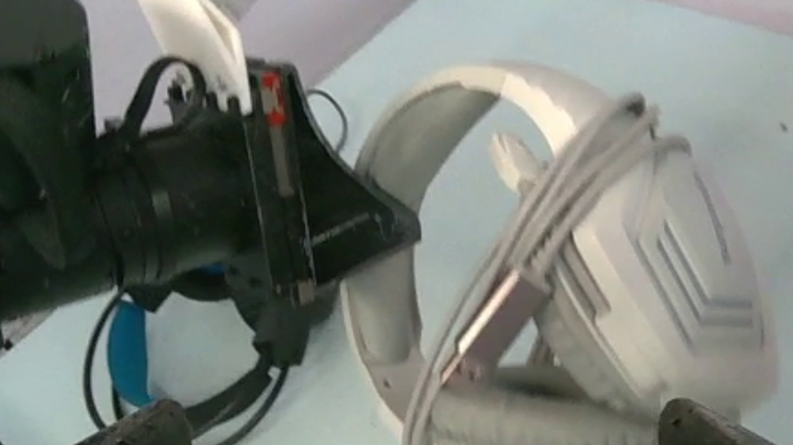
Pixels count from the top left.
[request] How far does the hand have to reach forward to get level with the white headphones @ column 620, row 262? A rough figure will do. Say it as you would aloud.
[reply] Ten centimetres.
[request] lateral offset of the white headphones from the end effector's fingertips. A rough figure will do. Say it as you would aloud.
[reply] Right: six centimetres.
